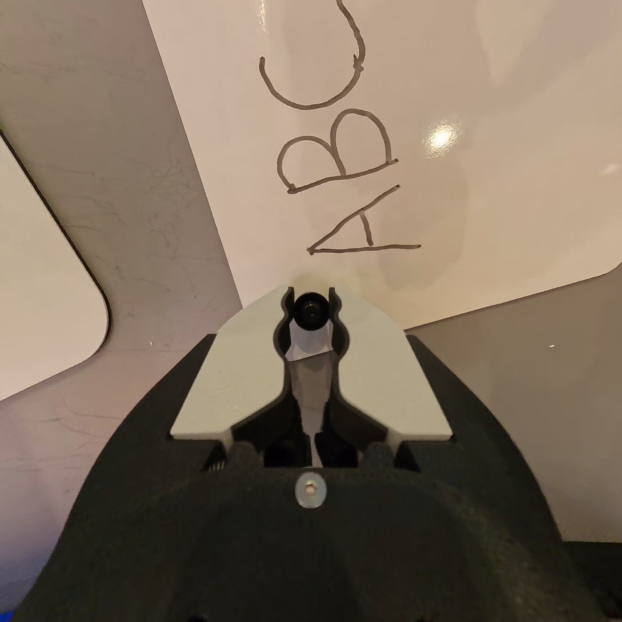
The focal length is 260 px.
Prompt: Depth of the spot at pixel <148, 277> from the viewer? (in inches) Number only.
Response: 6

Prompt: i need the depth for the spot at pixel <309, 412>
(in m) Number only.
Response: 0.16

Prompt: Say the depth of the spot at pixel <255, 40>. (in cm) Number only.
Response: 12

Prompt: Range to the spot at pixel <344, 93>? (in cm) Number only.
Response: 13

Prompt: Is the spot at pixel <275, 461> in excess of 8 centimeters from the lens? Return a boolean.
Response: True

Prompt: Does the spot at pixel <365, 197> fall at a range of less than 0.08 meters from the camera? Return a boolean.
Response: False

